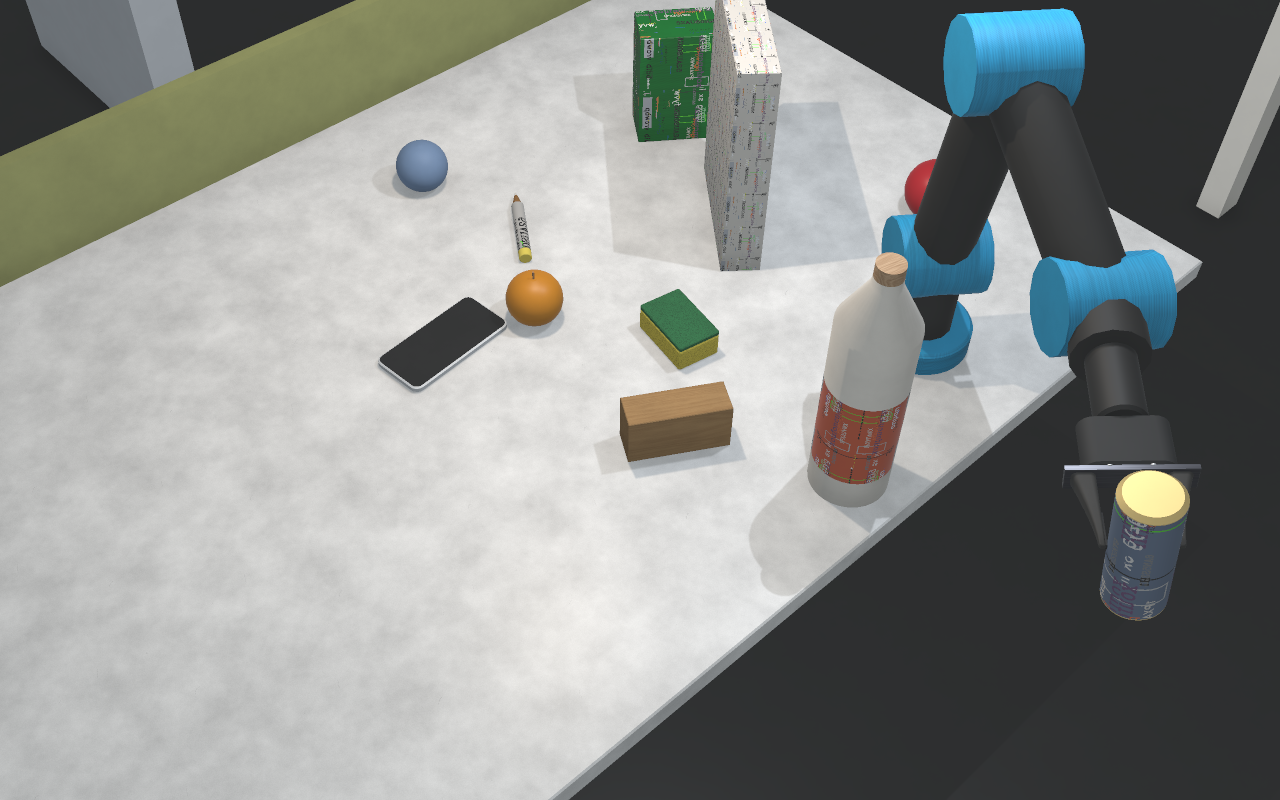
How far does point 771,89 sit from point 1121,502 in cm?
67.1

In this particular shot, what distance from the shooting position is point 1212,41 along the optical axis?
3288 millimetres

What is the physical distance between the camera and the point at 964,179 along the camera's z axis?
4.546 ft

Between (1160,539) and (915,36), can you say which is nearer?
(1160,539)

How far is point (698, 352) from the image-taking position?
1607 mm

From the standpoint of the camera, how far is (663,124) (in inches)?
73.84

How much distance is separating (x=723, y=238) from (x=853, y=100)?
415 mm

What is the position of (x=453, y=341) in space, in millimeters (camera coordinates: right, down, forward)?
(-218, -68, 1624)

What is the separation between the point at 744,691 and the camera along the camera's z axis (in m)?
2.104

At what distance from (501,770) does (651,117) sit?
940 mm

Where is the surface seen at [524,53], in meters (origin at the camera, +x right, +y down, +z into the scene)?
(-0.168, -0.505, 2.027)

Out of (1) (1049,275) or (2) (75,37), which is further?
(2) (75,37)

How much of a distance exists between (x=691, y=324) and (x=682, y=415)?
0.165 metres

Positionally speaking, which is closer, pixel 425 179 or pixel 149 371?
pixel 149 371

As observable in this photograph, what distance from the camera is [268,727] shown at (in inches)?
51.06

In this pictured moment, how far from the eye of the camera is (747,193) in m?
1.633

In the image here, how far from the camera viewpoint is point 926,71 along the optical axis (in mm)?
3185
